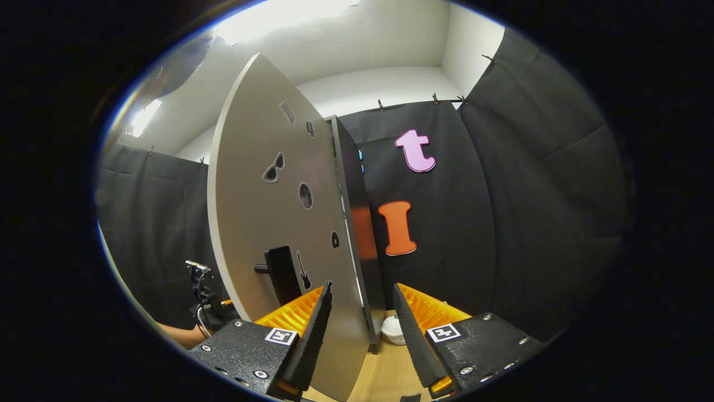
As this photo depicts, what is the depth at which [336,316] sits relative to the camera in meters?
0.259

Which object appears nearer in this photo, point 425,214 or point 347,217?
point 347,217

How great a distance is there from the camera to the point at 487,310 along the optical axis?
0.609 meters

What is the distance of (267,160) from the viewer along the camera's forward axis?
180 millimetres

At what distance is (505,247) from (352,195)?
0.775 metres

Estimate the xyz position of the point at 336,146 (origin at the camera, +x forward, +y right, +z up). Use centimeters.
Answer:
(43.3, -5.6, 17.3)

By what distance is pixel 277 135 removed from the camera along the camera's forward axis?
0.666ft

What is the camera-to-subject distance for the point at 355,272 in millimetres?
413

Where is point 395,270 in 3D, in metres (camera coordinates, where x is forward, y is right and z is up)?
(0.764, 0.173, -0.342)

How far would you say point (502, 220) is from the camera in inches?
25.17

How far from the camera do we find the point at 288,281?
132mm

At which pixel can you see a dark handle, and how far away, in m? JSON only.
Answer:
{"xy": [281, 273], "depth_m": 0.127}

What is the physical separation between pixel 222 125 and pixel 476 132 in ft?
3.438

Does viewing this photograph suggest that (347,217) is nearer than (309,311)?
No

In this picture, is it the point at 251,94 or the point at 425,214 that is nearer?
the point at 251,94

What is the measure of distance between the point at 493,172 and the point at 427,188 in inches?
14.63

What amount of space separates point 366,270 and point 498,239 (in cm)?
68.3

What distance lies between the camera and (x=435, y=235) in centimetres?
74.1
